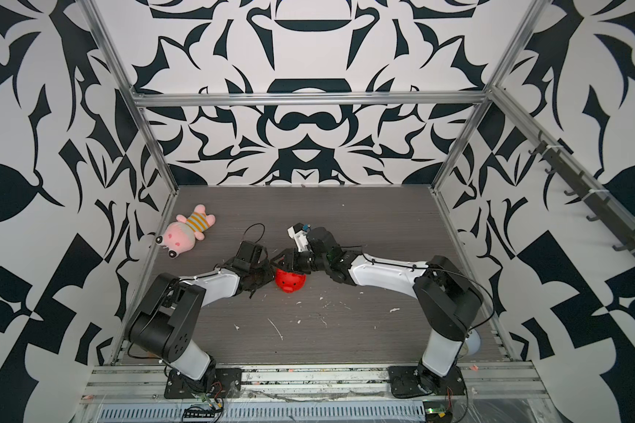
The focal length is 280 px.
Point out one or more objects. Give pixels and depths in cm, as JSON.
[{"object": "pink plush pig toy", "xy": [181, 235], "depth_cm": 97.7}, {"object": "white vented cable duct", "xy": [234, 411], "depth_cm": 71.6}]
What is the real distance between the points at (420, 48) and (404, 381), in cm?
96.4
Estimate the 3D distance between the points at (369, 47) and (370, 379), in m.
0.96
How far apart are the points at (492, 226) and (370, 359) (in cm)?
59.8
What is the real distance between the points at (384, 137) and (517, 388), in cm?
88.3
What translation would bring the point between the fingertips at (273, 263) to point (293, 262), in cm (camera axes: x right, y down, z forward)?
6.1, -1.8, -9.0
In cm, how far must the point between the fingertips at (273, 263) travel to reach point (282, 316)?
17.8
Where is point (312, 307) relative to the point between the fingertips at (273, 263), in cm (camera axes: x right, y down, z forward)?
12.4, 14.8, 4.2
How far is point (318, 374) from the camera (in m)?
0.77
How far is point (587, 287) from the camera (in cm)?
63.6
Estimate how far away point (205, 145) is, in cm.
111.0
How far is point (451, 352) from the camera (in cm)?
56.5
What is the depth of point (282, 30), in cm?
79.9
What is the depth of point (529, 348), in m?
0.80
